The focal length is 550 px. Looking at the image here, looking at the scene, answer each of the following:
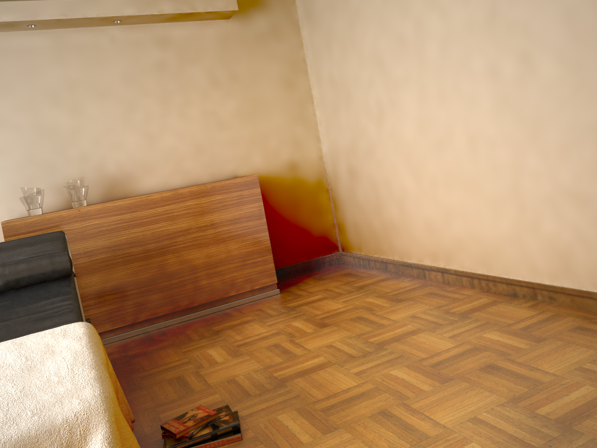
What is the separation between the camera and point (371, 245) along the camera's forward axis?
430 cm

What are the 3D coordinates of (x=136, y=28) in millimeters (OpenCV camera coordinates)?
(-1220, -1470, 4014)

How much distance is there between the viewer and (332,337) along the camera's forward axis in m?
2.93

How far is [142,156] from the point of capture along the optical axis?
4077mm

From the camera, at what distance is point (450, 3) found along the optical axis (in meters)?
2.95

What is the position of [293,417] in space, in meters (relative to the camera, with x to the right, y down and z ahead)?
(-0.02, 0.72, 2.13)

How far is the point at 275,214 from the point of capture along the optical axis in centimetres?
453

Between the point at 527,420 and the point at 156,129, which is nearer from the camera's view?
the point at 527,420

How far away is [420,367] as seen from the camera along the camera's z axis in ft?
7.70

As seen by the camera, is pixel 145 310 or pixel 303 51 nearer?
pixel 145 310

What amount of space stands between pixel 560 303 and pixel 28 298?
2622 mm

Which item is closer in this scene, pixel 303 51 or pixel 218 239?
pixel 218 239

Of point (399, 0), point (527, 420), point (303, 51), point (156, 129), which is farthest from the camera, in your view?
point (303, 51)

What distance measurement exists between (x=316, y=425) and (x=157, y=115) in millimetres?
2821

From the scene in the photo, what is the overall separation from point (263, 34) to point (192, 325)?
2385mm

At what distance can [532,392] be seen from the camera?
1965 millimetres

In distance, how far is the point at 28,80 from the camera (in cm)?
374

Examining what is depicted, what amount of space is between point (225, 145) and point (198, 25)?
0.96 m

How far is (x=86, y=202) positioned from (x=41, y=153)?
20.5 inches

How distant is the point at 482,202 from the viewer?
10.1 feet

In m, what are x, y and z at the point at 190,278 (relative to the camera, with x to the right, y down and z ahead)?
(-0.74, 0.37, 3.81)

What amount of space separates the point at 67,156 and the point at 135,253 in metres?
0.90

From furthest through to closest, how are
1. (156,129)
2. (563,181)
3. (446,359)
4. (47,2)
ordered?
(156,129), (47,2), (563,181), (446,359)
